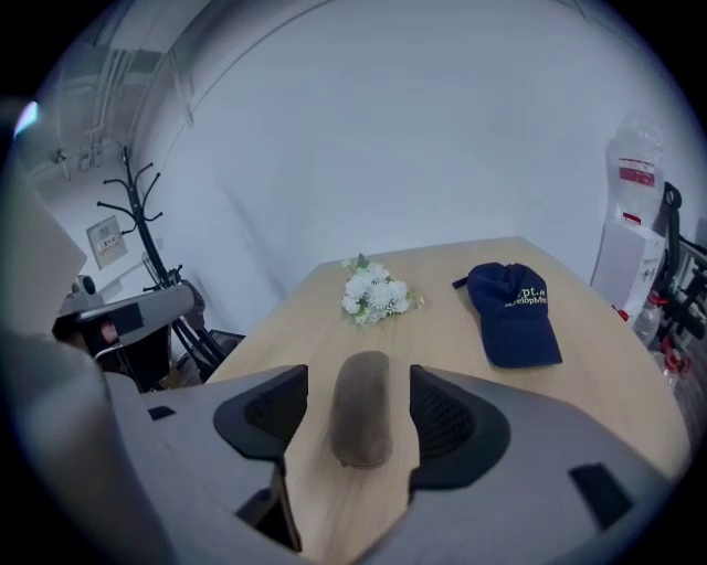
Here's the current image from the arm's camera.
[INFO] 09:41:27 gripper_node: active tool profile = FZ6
1. What distance is the brown case at x=361, y=387 from the camera at (inches)? Spell it out.
Ten inches
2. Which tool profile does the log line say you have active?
FZ6
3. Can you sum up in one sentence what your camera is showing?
A brown, rounded, elongated object lies on a light wooden table between two gripper fingers, with white flowers and a navy cap further back.
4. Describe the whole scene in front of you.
I see a light wooden table against a plain white wall, holding white flowers, a navy cap and a brown elongated object between my gripper's fingers. To the left there is a dark coat stand and a small framed picture on the wall. To the right is some clutter, including a large clear plastic bottle with a red and white label.
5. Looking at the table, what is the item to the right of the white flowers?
A navy blue cap
6. Please compare the surface at x=234, y=294 and the table at x=442, y=321 and say which is nearer to the camera.
The table at x=442, y=321
7. Q: distance between the surface at x=267, y=232 and the surface at x=302, y=301 (inches)? Spell it out.
Twenty-seven inches
